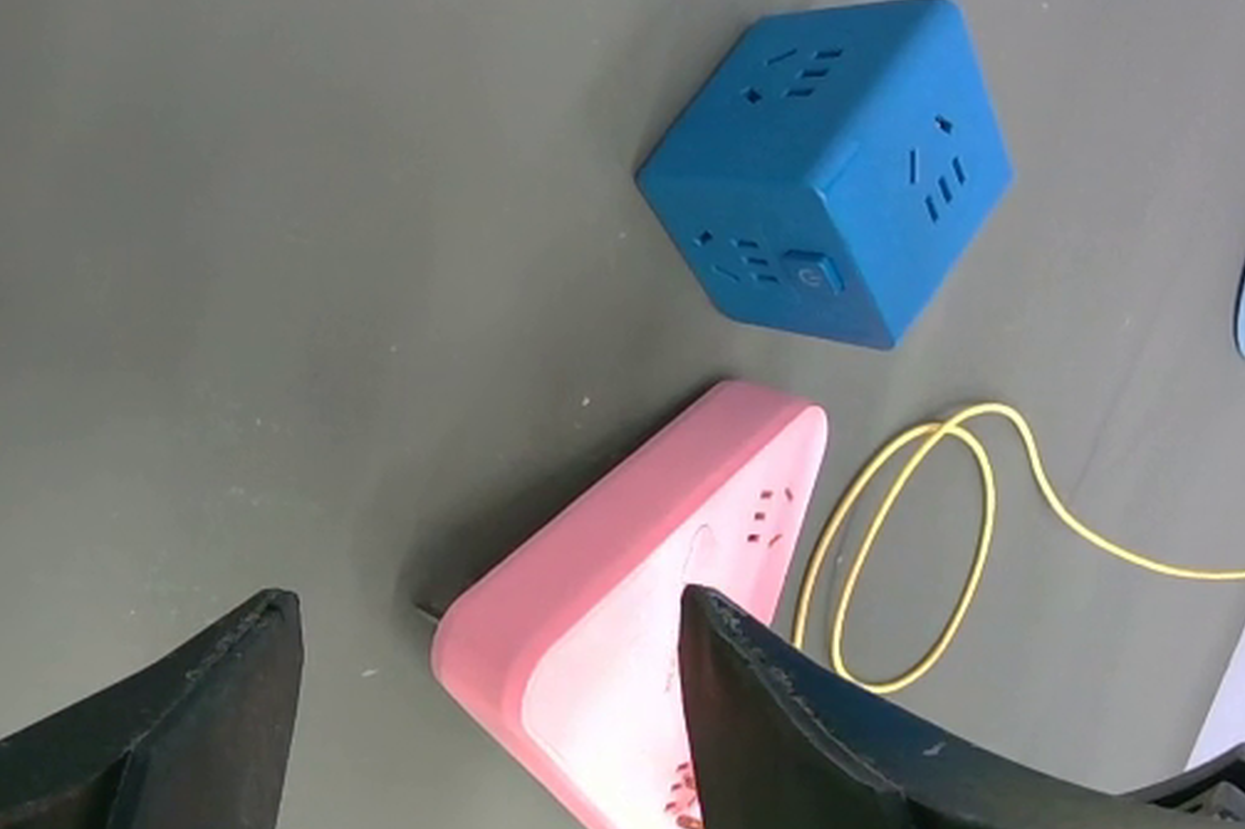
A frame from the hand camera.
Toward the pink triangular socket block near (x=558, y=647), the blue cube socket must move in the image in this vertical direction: down.
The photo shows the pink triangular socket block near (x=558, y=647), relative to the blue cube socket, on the left.
